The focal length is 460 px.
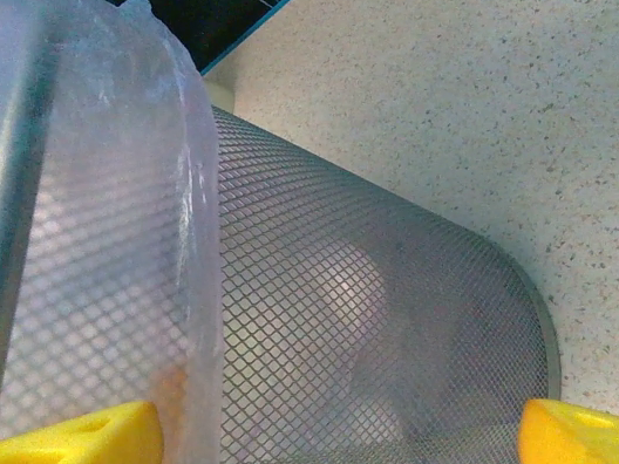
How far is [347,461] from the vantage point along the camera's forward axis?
0.514 feet

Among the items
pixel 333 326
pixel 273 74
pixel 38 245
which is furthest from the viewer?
pixel 273 74

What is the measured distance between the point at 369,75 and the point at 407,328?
34.3cm

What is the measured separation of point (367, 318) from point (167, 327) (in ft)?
0.281

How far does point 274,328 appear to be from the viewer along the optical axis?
148mm

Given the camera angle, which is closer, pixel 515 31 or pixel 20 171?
pixel 20 171

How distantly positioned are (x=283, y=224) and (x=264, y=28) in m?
0.619

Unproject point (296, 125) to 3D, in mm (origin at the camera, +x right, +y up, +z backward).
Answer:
(-16, 128, -566)

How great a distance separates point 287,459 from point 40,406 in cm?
7.5

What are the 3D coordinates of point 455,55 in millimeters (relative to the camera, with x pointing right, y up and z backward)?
(121, 146, -380)

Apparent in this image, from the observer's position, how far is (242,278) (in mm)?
148

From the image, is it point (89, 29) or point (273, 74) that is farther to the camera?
point (273, 74)

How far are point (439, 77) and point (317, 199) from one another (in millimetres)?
256

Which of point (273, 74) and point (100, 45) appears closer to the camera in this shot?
point (100, 45)

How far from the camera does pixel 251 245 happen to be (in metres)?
0.156

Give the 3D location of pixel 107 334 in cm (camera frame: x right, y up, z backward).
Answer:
(-4.6, -2.4, -10.6)

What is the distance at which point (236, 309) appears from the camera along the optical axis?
142mm

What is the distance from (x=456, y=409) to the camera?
19.7 cm

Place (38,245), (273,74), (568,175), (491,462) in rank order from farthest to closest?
(273,74) > (568,175) > (491,462) > (38,245)

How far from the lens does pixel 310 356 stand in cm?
15.3

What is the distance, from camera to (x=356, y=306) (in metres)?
0.174

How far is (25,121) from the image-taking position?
0.363 feet

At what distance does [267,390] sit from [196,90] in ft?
0.312
